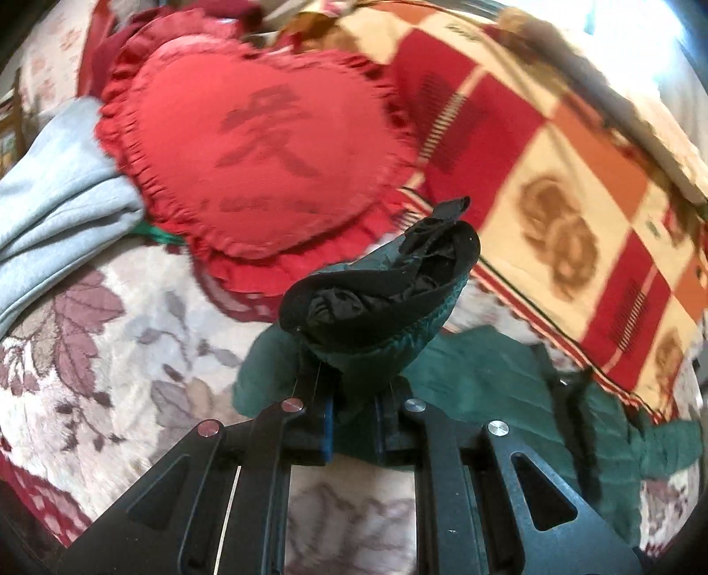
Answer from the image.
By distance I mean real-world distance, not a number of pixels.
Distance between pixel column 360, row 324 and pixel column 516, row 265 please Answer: About 0.380 m, straight-line.
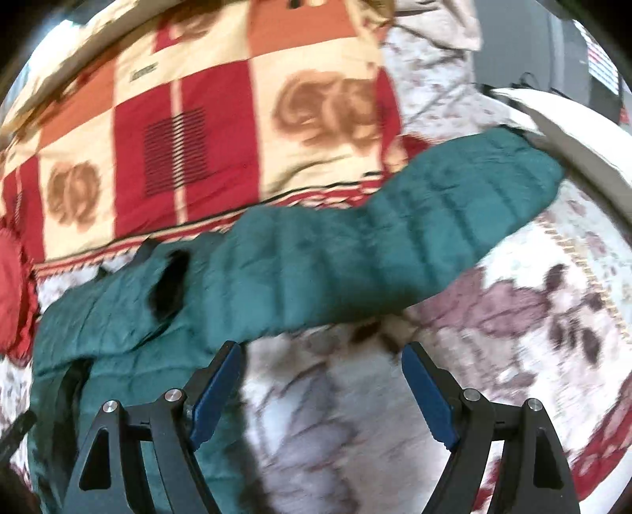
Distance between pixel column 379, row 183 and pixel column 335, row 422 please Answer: About 0.272 m, straight-line.
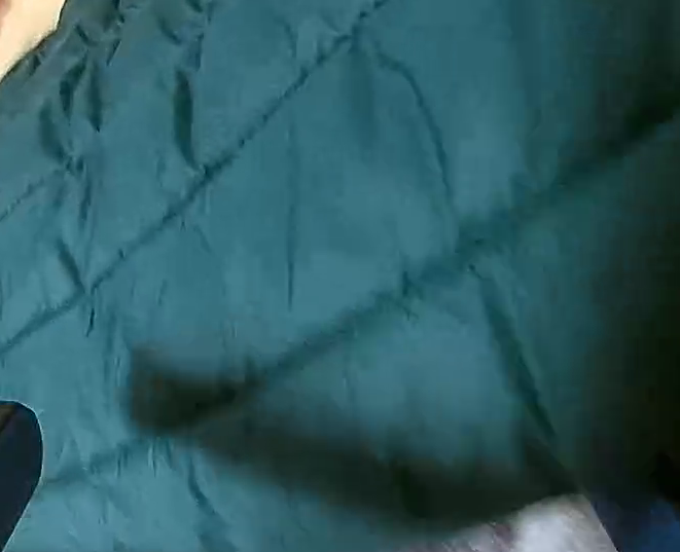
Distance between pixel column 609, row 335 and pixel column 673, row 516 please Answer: About 0.029 m, straight-line.
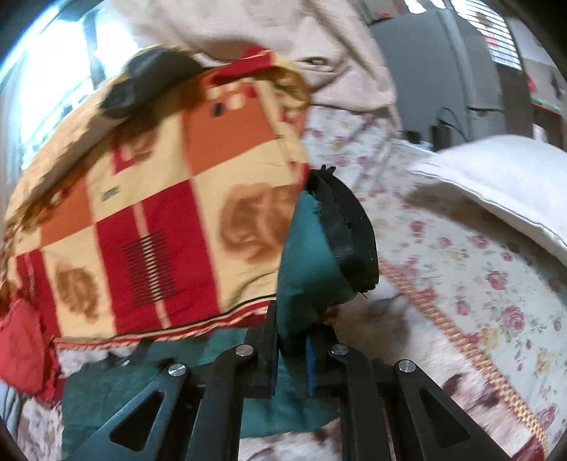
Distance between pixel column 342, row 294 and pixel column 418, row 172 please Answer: About 0.258 m, straight-line.
